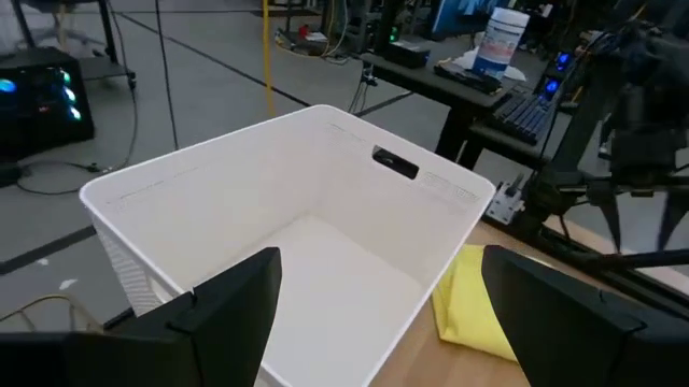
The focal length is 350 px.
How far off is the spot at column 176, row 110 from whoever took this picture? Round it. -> 2.7 meters
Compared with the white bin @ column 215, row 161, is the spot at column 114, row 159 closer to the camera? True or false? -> false
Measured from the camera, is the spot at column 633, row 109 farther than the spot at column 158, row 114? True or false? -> false
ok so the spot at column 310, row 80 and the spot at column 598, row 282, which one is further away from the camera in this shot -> the spot at column 310, row 80
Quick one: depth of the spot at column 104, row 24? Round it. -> 2.9 meters
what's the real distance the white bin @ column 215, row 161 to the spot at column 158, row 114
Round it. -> 2.6 meters
